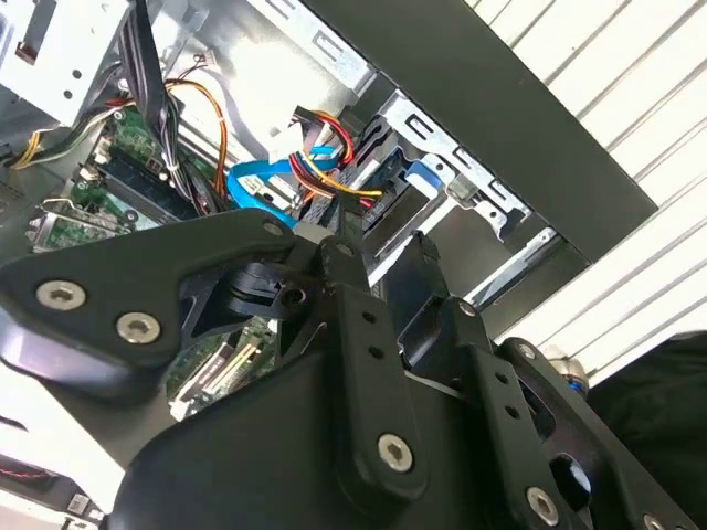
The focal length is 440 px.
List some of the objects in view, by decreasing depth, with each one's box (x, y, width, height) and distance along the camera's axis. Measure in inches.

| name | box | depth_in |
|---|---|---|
| green circuit board | [220, 317, 57, 79] | 17.0 |
| green circuit board | [43, 219, 66, 31] | 14.9 |
| green circuit board | [70, 184, 59, 34] | 14.2 |
| green circuit board | [190, 157, 25, 25] | 13.9 |
| green circuit board | [112, 108, 51, 66] | 13.1 |
| black cable bundle | [180, 155, 51, 58] | 11.7 |
| black cable bundle | [118, 0, 86, 214] | 9.9 |
| blue flat cable | [226, 146, 113, 81] | 9.3 |

